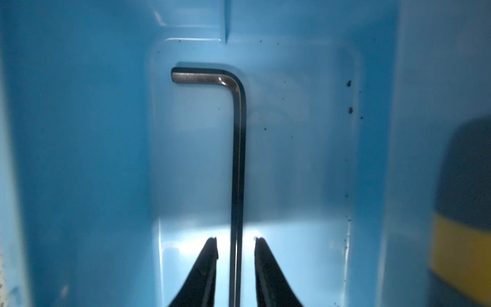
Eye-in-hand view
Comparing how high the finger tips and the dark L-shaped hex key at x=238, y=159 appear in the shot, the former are lower.
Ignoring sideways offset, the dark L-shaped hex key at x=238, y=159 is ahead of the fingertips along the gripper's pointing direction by 4.0 cm.
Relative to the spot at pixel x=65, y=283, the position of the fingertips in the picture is higher.
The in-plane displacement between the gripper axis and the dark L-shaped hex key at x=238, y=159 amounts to 0.2 cm to the right and 2.9 cm up.
